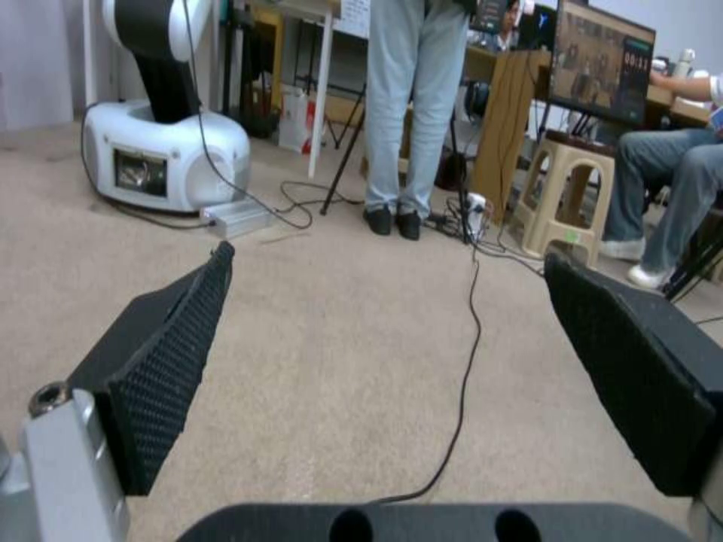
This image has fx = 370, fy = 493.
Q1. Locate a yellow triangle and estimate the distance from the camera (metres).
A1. Not found

Q2. Give a pixel on a monitor, and its distance along the optical axis in metres.
A2. (600, 59), 1.7 m

